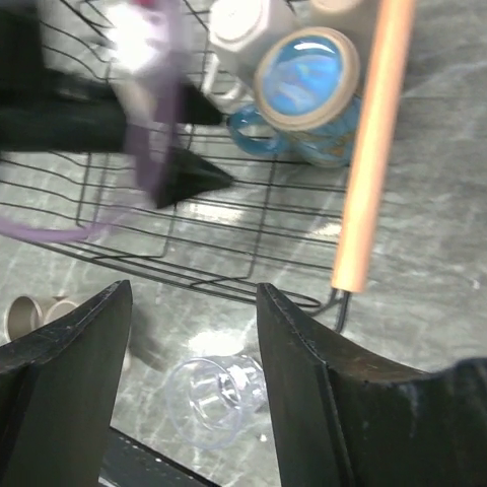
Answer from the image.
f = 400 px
closer object to fingertips the white mug at 246,27 vs the blue handle at 249,117: blue handle
L/R of the blue mug at 306,78 w.r.t. gripper: right
forward gap from the gripper tips along the approach axis to the blue mug at 306,78 (mm): 208
